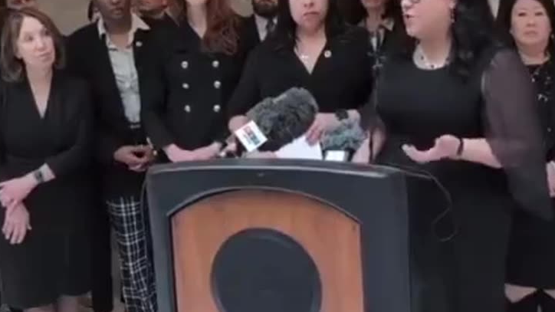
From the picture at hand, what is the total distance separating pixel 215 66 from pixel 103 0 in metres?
0.74

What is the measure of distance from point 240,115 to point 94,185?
0.85 m

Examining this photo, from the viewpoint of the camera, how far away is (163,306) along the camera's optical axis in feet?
5.69

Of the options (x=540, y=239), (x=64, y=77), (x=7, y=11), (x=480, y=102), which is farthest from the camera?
(x=7, y=11)

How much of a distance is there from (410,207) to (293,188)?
0.63 ft

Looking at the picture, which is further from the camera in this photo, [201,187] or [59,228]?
[59,228]

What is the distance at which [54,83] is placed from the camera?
3.44 meters

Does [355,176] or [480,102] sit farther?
[480,102]

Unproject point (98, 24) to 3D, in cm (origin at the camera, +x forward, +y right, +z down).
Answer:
(385, -70, -51)

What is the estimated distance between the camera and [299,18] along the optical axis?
3047mm

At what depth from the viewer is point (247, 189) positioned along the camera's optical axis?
1616 mm

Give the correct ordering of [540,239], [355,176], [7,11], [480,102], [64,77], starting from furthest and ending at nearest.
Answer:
[7,11]
[64,77]
[540,239]
[480,102]
[355,176]

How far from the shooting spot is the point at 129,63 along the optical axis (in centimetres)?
378

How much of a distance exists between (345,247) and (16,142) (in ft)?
6.87

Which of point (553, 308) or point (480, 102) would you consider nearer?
point (480, 102)

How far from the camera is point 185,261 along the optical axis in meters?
1.69

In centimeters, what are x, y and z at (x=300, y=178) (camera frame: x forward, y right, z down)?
(158, 4, 4)

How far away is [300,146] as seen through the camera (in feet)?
6.89

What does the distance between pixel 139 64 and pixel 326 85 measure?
2.84 ft

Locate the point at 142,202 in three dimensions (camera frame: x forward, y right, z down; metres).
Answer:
(2.76, -0.37, 0.13)

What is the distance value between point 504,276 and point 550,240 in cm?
61

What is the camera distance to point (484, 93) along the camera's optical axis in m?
2.20

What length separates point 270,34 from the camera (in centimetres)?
319
